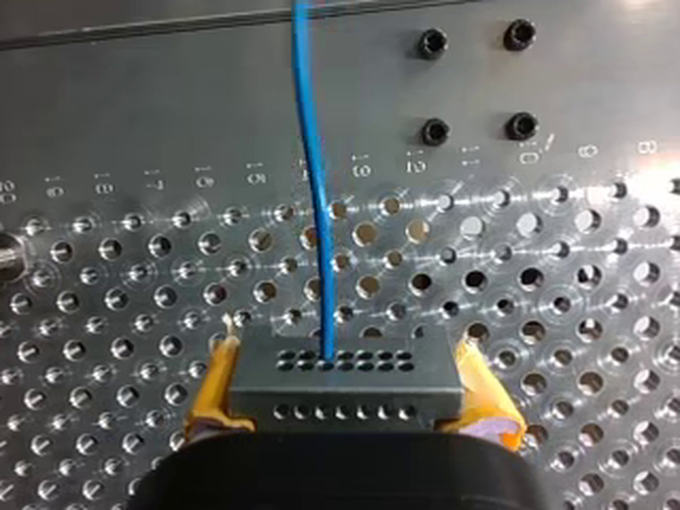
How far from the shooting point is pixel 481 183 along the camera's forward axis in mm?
233

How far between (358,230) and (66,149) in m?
0.116

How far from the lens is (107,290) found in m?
0.253

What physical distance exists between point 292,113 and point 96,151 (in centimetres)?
7.7

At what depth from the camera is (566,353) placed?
9.43 inches

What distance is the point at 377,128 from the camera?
235mm

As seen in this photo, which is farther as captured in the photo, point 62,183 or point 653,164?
point 62,183

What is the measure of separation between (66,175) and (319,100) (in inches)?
4.03

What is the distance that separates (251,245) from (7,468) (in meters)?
0.143

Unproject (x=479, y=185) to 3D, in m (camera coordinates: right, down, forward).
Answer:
(0.051, -0.025, 0.234)

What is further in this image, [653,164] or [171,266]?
[171,266]

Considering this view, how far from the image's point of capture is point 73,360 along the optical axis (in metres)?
0.259

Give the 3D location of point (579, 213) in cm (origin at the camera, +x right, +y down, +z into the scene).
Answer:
(8.6, -1.5, 23.1)

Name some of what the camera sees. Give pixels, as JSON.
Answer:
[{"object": "dark grey connector", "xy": [349, 381]}]

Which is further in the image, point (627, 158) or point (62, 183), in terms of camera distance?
point (62, 183)

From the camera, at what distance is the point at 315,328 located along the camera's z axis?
0.247m

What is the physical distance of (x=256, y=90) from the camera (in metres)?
0.237

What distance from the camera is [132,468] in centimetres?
26.2
